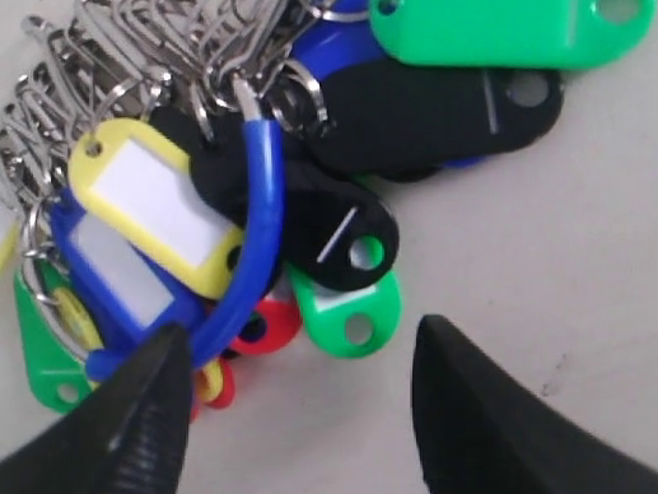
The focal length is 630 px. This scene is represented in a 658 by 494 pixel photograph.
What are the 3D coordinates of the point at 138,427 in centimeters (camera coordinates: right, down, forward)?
(-2.6, 2.5, 8.8)

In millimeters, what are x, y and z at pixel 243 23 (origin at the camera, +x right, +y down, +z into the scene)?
(-18, -47, 129)

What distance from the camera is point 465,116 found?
11.8 centimetres

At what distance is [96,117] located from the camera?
129 mm

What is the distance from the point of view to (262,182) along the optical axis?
4.84 inches

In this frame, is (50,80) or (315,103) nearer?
(315,103)

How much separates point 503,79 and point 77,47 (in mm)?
103

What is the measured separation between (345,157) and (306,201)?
0.013 m

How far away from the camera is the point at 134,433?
87 mm

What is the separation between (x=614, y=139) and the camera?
116 millimetres

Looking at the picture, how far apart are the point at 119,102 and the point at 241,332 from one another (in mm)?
58

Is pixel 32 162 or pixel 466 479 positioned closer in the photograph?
pixel 466 479

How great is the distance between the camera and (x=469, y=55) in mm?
114

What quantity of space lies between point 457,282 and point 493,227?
1.4 cm

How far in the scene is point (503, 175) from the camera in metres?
0.125

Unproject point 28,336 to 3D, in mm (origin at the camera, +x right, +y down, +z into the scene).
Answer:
(-85, 25, 178)

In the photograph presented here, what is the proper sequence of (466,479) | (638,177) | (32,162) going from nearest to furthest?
(466,479)
(638,177)
(32,162)

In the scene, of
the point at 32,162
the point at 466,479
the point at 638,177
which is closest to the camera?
the point at 466,479

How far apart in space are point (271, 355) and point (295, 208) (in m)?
0.043

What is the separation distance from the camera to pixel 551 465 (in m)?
0.074

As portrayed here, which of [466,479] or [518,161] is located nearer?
[466,479]

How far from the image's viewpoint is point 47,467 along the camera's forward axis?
71mm

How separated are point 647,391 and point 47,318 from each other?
0.136m
